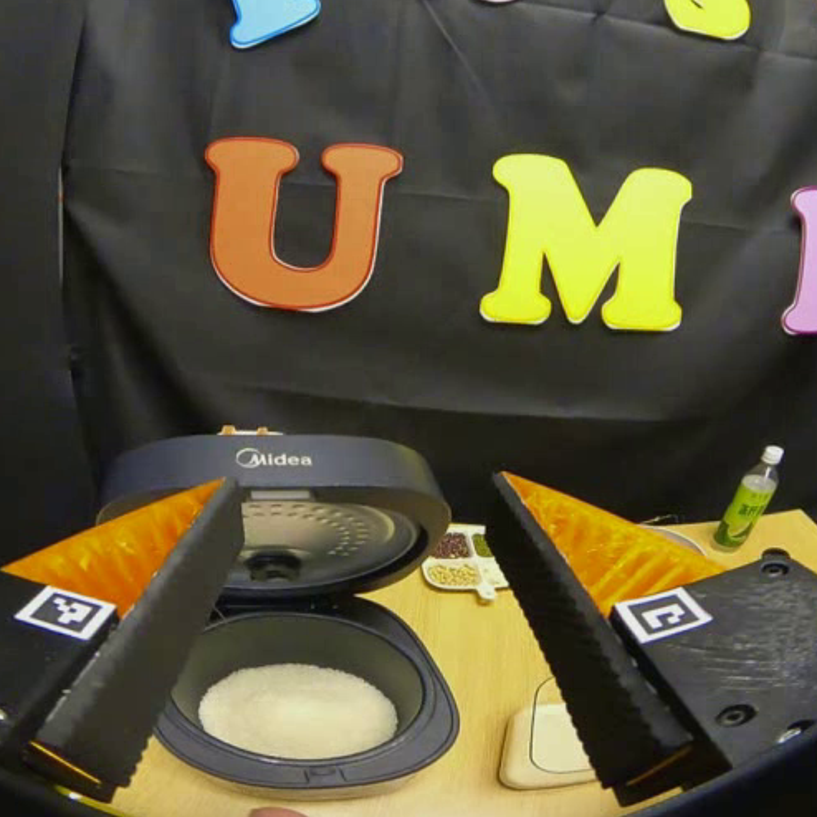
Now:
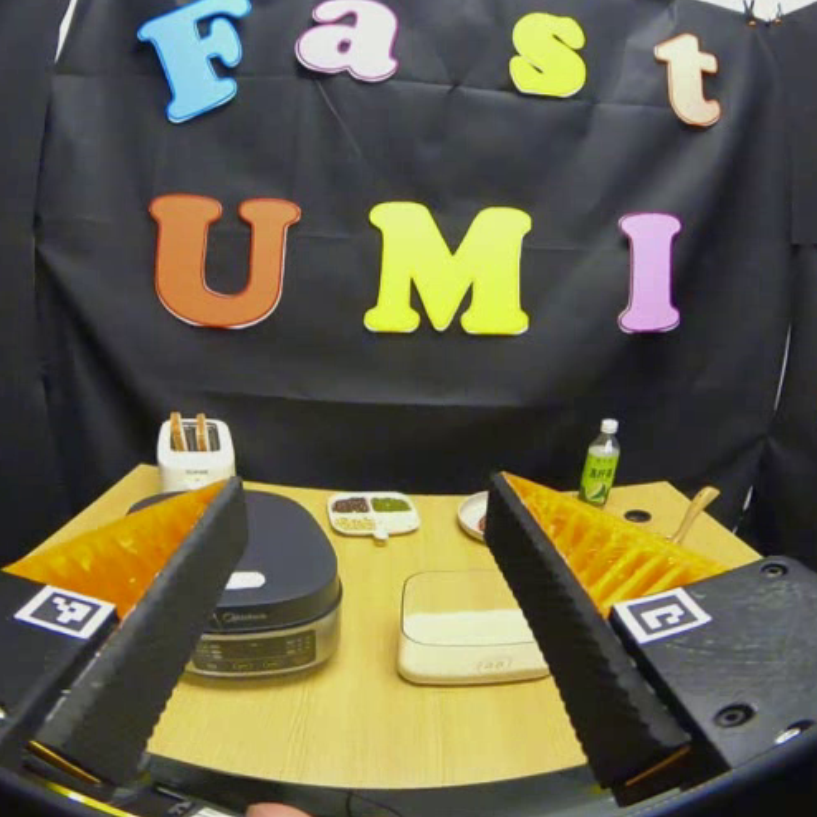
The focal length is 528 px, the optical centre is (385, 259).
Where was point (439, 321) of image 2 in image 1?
[574, 311]
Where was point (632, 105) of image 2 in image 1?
[800, 57]
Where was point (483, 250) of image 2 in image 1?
[634, 222]
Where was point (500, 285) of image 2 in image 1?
[652, 267]
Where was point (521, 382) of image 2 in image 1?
[665, 392]
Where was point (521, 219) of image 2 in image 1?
[680, 185]
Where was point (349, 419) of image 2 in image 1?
[451, 430]
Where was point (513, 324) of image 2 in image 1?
[663, 319]
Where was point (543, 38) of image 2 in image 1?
out of view
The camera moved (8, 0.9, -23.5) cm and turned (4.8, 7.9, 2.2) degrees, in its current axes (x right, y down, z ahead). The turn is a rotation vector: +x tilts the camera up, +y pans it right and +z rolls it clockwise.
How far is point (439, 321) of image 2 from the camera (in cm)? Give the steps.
Same point in image 1: (574, 311)
Lens distortion: too large to triangulate
Depth ≈ 103.1 cm
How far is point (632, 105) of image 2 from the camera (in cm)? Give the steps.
Same point in image 1: (800, 57)
Lens distortion: too large to triangulate
Depth ≈ 102.4 cm
